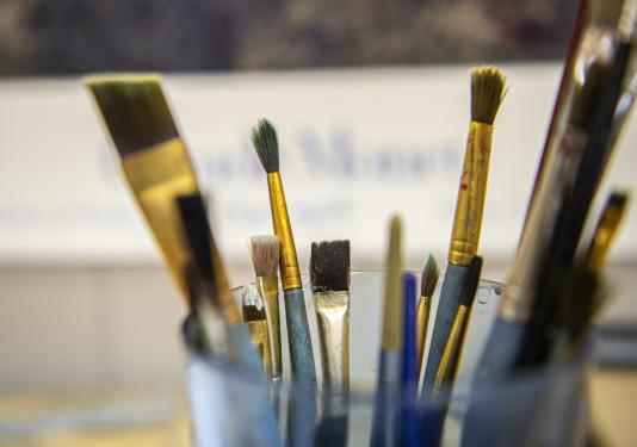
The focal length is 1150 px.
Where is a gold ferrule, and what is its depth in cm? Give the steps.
Position in the image: (160, 199)
Opposite edges: (155, 147), (186, 299)
Size in pixels = sqrt((186 - 155)^2 + (299 - 147)^2) = 155 px
Actual size: about 3.8 cm
Depth = focal length * actual size / size in pixels = 1150 * 3.8 / 155 = 28.2 cm
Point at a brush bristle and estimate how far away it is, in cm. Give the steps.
Position in the image: (133, 111)
Opposite edges: (100, 76), (162, 142)
Size in pixels = sqrt((162 - 100)^2 + (142 - 76)^2) = 91 px
Actual size: about 2.2 cm
Depth = focal length * actual size / size in pixels = 1150 * 2.2 / 91 = 27.8 cm
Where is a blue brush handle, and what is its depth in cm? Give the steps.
Position in the image: (443, 324)
Opposite edges: (421, 404), (458, 266)
Size in pixels = sqrt((458 - 421)^2 + (404 - 266)^2) = 143 px
Actual size: about 3.9 cm
Depth = focal length * actual size / size in pixels = 1150 * 3.9 / 143 = 31.4 cm
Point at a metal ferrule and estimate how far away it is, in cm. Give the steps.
Position in the image: (542, 228)
Opposite edges: (508, 321), (573, 130)
Size in pixels = sqrt((573 - 508)^2 + (321 - 130)^2) = 202 px
Actual size: about 4.8 cm
Depth = focal length * actual size / size in pixels = 1150 * 4.8 / 202 = 27.3 cm
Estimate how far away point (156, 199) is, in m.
0.284
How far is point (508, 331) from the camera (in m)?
0.276
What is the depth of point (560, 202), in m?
0.274
